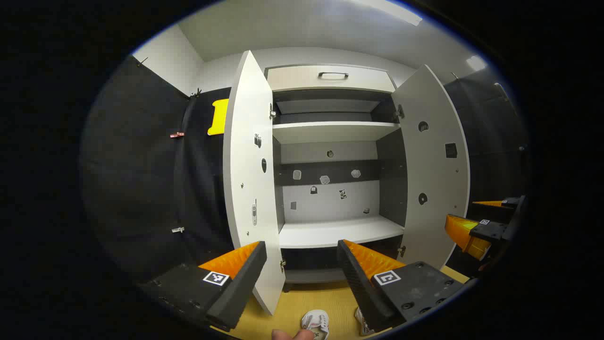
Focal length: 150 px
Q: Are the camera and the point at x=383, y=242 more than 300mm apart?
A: Yes
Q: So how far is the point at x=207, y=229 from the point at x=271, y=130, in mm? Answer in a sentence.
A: It's about 906mm.
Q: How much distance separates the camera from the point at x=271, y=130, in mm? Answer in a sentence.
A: That's 457mm.
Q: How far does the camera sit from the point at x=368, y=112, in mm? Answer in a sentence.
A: The depth is 695mm.
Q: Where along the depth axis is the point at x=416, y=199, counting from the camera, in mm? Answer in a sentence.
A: The point at x=416, y=199 sits about 379mm away.
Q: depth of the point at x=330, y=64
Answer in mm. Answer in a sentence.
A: It's about 462mm away.
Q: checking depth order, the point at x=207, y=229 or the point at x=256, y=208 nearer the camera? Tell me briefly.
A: Looks like the point at x=256, y=208.
